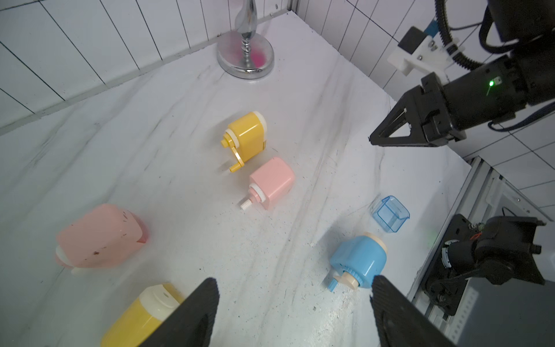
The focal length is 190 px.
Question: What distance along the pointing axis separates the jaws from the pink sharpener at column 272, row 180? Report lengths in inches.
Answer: ~8.5 inches

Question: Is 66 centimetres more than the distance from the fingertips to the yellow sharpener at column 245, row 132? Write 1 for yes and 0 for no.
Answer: 1

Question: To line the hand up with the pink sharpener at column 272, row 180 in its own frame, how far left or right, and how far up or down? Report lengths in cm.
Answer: 1.7 centimetres to the left; 6.3 centimetres down

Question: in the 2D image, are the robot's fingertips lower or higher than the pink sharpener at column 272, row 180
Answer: lower

